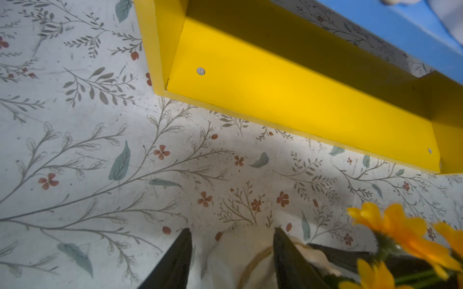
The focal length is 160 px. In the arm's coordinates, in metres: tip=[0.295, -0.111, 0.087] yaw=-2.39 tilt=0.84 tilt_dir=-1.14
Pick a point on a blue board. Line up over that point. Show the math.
Blue board: at (410, 27)
Going straight down, the gripper lands at: (207, 222)
Offset right in the picture ≈ 0.074 m
Offset up in the picture ≈ 0.097 m
Picture right, in the arm's axes = (cos(yaw), sin(yaw)) = (cos(-2.39), sin(-2.39)) = (-0.731, -0.683)
Picture up, in the arm's axes = (-sin(yaw), cos(yaw)) = (0.683, -0.731)
Move = offset right · picture right + offset up · picture up = 0.074 · (-0.731, -0.683) + 0.097 · (0.683, -0.731) = (0.012, -0.121) m
Target = tip + move = (0.295, -0.111) + (0.012, -0.121) = (0.307, -0.232) m
Length of the move = √(0.012² + (-0.121)²) = 0.122 m
Lined up to begin with (within 0.02 m)? 0.122 ≥ 0.02, so no
